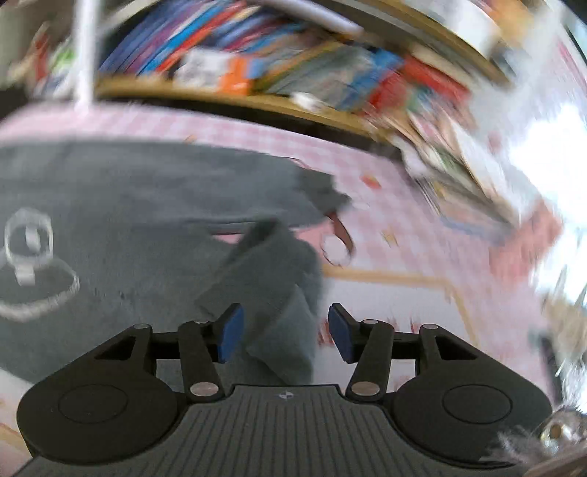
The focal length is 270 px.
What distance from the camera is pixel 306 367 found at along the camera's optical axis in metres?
0.19

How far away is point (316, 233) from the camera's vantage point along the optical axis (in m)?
0.32

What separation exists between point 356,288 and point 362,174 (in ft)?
0.85

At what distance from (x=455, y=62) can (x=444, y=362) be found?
0.71 meters

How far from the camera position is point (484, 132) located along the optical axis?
1.705ft

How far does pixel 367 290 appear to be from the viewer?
282 millimetres

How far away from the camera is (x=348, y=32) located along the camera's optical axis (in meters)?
0.36

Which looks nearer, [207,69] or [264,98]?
[207,69]

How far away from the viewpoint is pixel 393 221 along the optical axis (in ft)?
1.27

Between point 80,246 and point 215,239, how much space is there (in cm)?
13.5

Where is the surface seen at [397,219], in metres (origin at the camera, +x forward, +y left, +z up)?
(0.396, -0.175, 0.038)

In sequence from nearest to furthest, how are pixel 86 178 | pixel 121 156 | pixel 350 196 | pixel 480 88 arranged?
pixel 86 178, pixel 121 156, pixel 350 196, pixel 480 88

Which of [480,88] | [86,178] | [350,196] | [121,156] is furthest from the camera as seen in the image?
[480,88]

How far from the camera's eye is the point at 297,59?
467mm

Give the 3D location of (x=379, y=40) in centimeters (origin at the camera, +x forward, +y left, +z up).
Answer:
(48.3, -22.7, 48.0)

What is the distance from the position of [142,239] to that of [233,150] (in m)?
0.20

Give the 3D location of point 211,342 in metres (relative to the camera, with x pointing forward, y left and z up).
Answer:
(0.086, 0.024, -0.033)

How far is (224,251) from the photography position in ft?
0.82

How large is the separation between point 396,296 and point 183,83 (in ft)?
1.69

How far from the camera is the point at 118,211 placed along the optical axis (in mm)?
243

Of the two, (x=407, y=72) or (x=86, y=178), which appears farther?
(x=407, y=72)

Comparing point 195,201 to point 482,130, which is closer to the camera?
point 195,201

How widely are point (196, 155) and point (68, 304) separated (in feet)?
0.82
